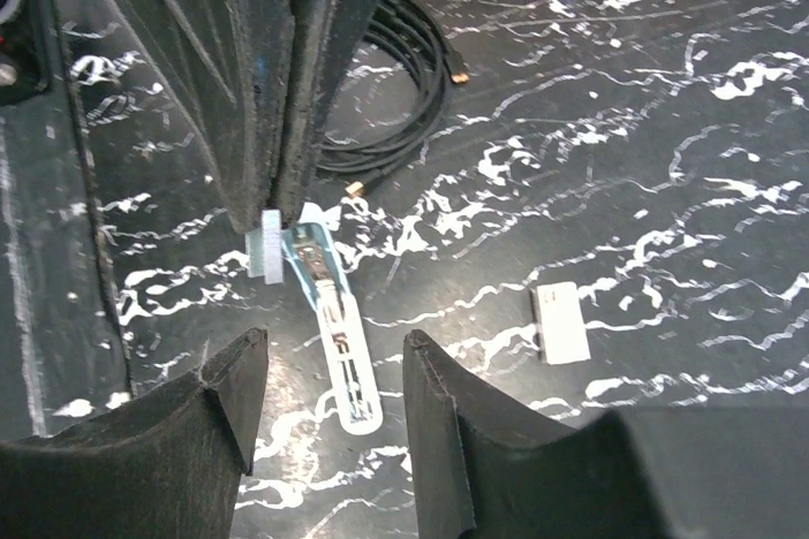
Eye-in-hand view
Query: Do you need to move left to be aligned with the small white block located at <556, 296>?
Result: No.
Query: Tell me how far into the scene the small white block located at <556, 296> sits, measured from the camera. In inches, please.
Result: 13.7
